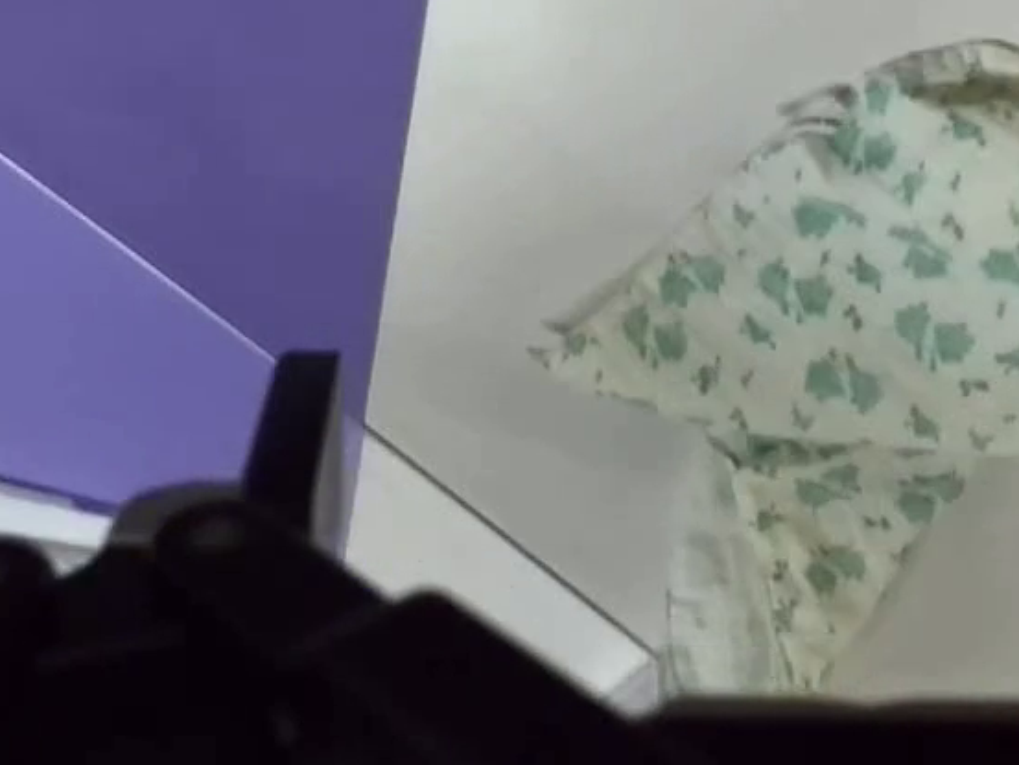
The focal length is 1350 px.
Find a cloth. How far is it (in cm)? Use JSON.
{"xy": [857, 319], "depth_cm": 47.6}
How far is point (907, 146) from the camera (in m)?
0.45
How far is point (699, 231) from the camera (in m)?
0.49
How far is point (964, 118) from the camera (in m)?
0.43
